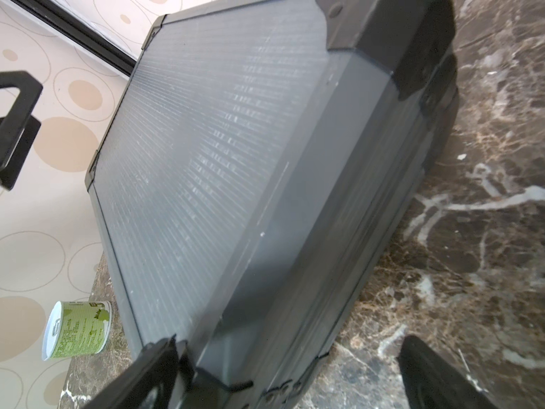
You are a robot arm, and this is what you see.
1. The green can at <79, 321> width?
9.3 centimetres
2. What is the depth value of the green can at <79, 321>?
35.5 centimetres
